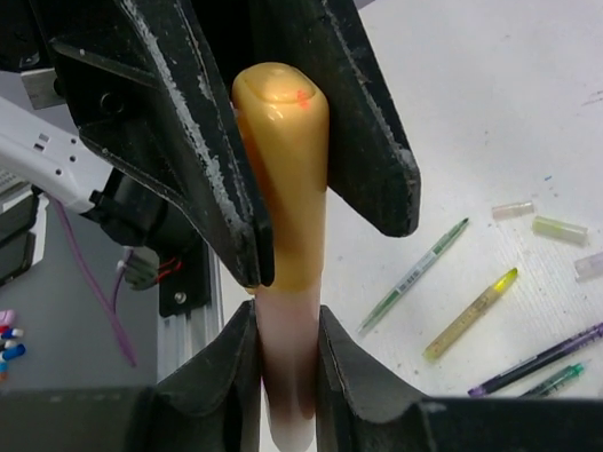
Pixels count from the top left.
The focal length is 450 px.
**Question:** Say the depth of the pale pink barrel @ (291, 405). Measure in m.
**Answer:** 0.117 m

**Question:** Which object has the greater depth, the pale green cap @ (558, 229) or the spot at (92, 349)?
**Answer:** The spot at (92, 349)

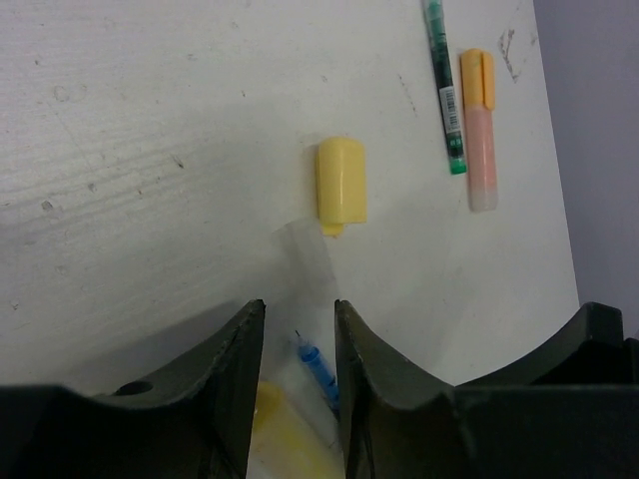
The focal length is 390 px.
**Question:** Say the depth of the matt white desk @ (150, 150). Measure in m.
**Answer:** 0.134 m

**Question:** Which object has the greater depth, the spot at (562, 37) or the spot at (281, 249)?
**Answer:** The spot at (562, 37)

